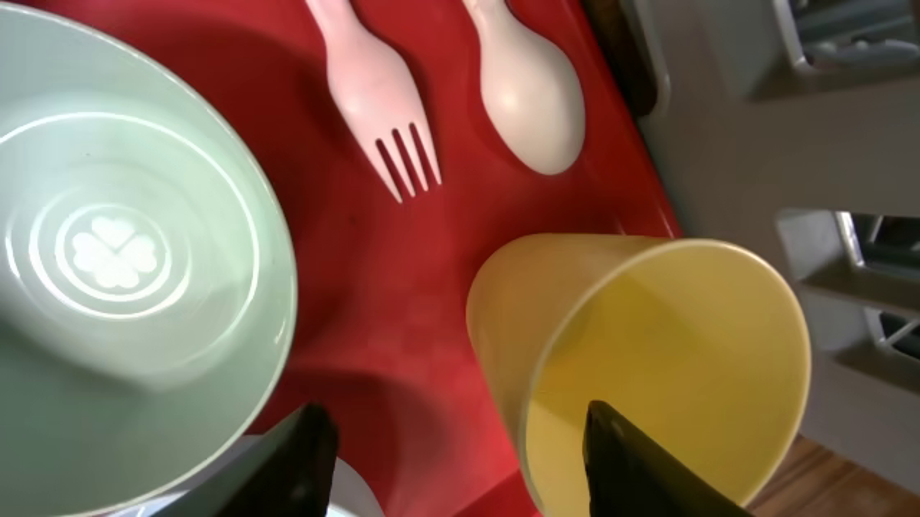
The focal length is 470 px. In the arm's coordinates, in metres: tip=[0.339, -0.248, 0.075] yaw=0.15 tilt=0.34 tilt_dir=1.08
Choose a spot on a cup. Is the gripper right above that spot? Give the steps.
Cup: at (647, 361)
Spot straight below the gripper: (412, 312)
Error right in the picture ≈ 0.071 m
Error up in the picture ≈ -0.009 m
Picture right, in the arm's axes = (cos(yaw), sin(yaw)) = (cos(0.15), sin(0.15)) = (0.989, 0.149)
Picture up, in the arm's axes = (-sin(yaw), cos(yaw)) = (-0.149, 0.989)
Move = error right × picture right + error up × picture up = 0.071 × (0.989, 0.149) + (-0.009) × (-0.149, 0.989) = (0.072, 0.002) m
Target = tip + move = (0.339, -0.248) + (0.072, 0.002) = (0.411, -0.246) m
Length of the move = √(0.072² + 0.002²) = 0.072 m
Lined up (within 0.02 m)? 0.072 ≥ 0.02, so no
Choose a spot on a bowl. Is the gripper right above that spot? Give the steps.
Bowl: at (131, 273)
Spot straight below the gripper: (412, 312)
Error right in the picture ≈ -0.089 m
Error up in the picture ≈ 0.019 m
Picture right, in the arm's axes = (cos(yaw), sin(yaw)) = (cos(0.15), sin(0.15)) = (0.989, 0.149)
Picture up, in the arm's axes = (-sin(yaw), cos(yaw)) = (-0.149, 0.989)
Move = error right × picture right + error up × picture up = -0.089 × (0.989, 0.149) + 0.019 × (-0.149, 0.989) = (-0.091, 0.006) m
Target = tip + move = (0.339, -0.248) + (-0.091, 0.006) = (0.248, -0.242) m
Length of the move = √((-0.091)² + 0.006²) = 0.091 m
Lined up (within 0.02 m)? 0.091 ≥ 0.02, so no
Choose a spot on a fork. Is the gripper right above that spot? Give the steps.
Fork: at (377, 86)
Spot straight below the gripper: (412, 312)
Error right in the picture ≈ -0.012 m
Error up in the picture ≈ 0.078 m
Picture right, in the arm's axes = (cos(yaw), sin(yaw)) = (cos(0.15), sin(0.15)) = (0.989, 0.149)
Picture up, in the arm's axes = (-sin(yaw), cos(yaw)) = (-0.149, 0.989)
Move = error right × picture right + error up × picture up = -0.012 × (0.989, 0.149) + 0.078 × (-0.149, 0.989) = (-0.023, 0.075) m
Target = tip + move = (0.339, -0.248) + (-0.023, 0.075) = (0.316, -0.173) m
Length of the move = √((-0.023)² + 0.075²) = 0.078 m
Lined up (within 0.02 m)? 0.078 ≥ 0.02, so no
